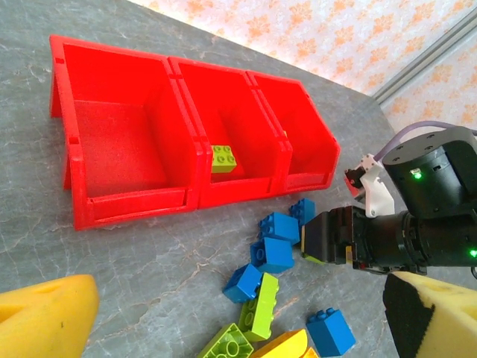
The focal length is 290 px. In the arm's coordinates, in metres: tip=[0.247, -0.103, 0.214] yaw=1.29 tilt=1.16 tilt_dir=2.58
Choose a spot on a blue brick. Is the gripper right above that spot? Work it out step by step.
Blue brick: pixel (246, 280)
Spot straight below the gripper: (107, 349)
Offset right in the picture ≈ 0.115 m
Offset up in the picture ≈ 0.066 m
Picture right, in the arm's axes = (cos(yaw), sin(yaw)) = (cos(1.29), sin(1.29)) = (0.277, 0.961)
Picture up, in the arm's axes = (-sin(yaw), cos(yaw)) = (-0.961, 0.277)
Move = offset right × picture right + offset up × picture up = 0.115 × (0.277, 0.961) + 0.066 × (-0.961, 0.277) = (-0.032, 0.129) m
Goal = tip + move = (0.247, -0.103) + (-0.032, 0.129) = (0.215, 0.026) m
Distance to move = √((-0.032)² + 0.129²) = 0.133 m
Lined up (within 0.02 m)? 0.133 ≥ 0.02, so no
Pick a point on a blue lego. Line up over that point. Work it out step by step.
Blue lego: pixel (330, 332)
Spot straight below the gripper: (107, 349)
Offset right in the picture ≈ 0.224 m
Offset up in the picture ≈ 0.025 m
Picture right, in the arm's axes = (cos(yaw), sin(yaw)) = (cos(1.29), sin(1.29)) = (0.277, 0.961)
Picture up, in the arm's axes = (-sin(yaw), cos(yaw)) = (-0.961, 0.277)
Move = offset right × picture right + offset up × picture up = 0.224 × (0.277, 0.961) + 0.025 × (-0.961, 0.277) = (0.038, 0.222) m
Goal = tip + move = (0.247, -0.103) + (0.038, 0.222) = (0.285, 0.119) m
Distance to move = √(0.038² + 0.222²) = 0.225 m
Lined up before moving (within 0.02 m)? 0.225 ≥ 0.02, so no
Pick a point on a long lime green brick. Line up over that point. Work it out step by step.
Long lime green brick: pixel (257, 311)
Spot straight below the gripper: (107, 349)
Offset right in the picture ≈ 0.128 m
Offset up in the picture ≈ 0.037 m
Picture right, in the arm's axes = (cos(yaw), sin(yaw)) = (cos(1.29), sin(1.29)) = (0.277, 0.961)
Picture up, in the arm's axes = (-sin(yaw), cos(yaw)) = (-0.961, 0.277)
Move = offset right × picture right + offset up × picture up = 0.128 × (0.277, 0.961) + 0.037 × (-0.961, 0.277) = (0.000, 0.133) m
Goal = tip + move = (0.247, -0.103) + (0.000, 0.133) = (0.247, 0.030) m
Distance to move = √(0.000² + 0.133²) = 0.133 m
Lined up before moving (within 0.02 m)? 0.133 ≥ 0.02, so no
